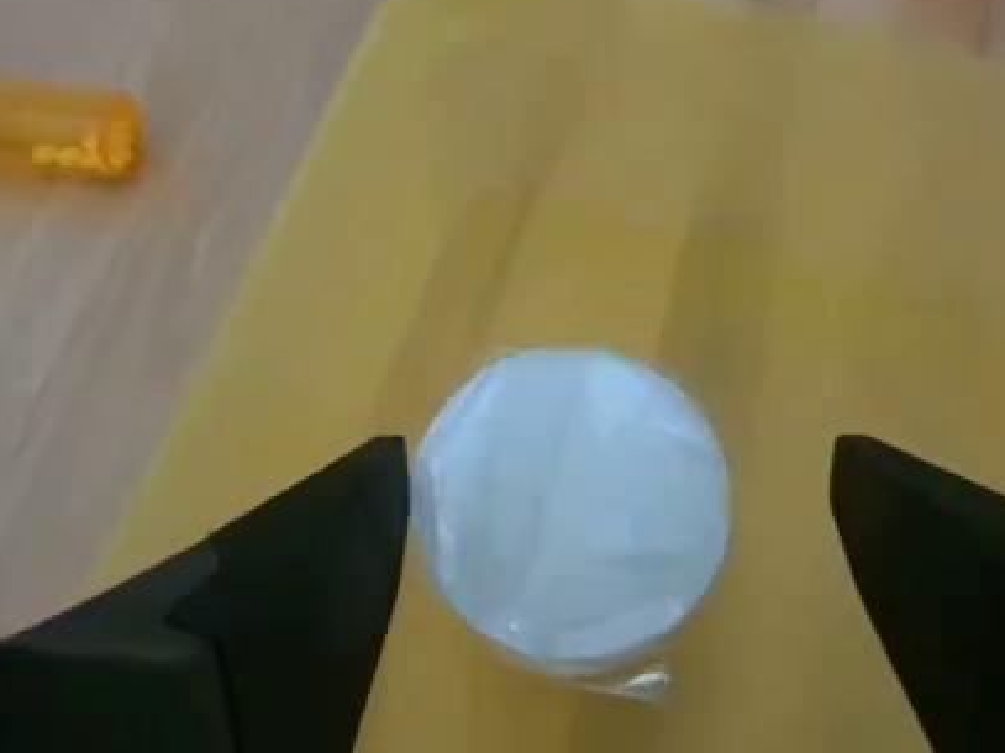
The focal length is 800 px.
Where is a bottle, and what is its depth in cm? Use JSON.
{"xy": [571, 512], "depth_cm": 11.3}
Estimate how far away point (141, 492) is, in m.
0.181
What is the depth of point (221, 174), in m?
0.216
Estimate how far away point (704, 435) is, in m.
0.119
